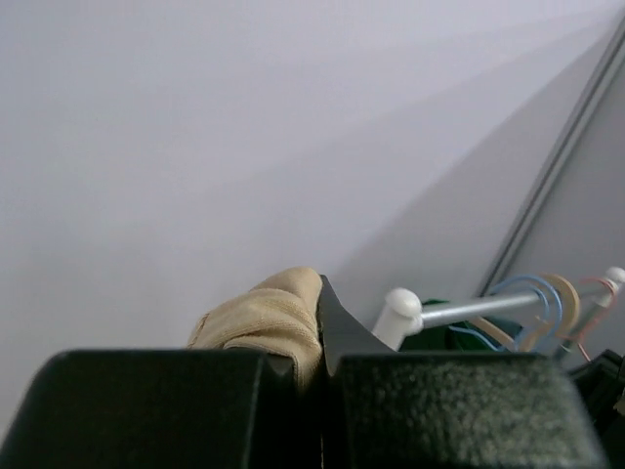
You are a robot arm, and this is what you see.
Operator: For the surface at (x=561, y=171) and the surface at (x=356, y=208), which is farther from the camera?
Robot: The surface at (x=561, y=171)
